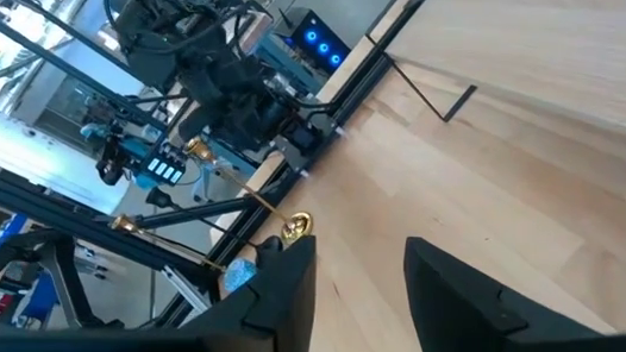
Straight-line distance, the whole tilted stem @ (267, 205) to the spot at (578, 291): 521 millimetres.
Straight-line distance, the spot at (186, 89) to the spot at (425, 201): 379 millimetres.
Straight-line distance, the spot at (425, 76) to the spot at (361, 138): 148 millimetres.
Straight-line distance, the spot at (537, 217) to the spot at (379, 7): 2838 millimetres.
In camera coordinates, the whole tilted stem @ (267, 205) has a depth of 729 millimetres.
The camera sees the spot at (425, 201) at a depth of 493 millimetres.
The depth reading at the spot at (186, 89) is 580 millimetres.
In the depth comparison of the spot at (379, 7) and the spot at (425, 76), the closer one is the spot at (425, 76).
